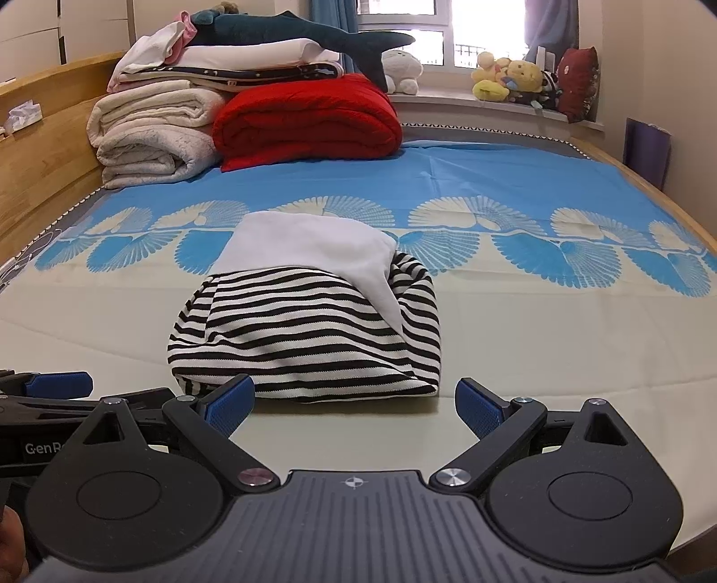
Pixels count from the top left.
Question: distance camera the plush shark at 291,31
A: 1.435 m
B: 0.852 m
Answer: B

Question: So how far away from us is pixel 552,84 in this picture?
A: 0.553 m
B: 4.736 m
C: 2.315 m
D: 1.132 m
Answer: D

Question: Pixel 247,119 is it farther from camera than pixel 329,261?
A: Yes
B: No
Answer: A

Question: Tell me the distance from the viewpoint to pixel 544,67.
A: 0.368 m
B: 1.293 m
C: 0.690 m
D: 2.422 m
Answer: B

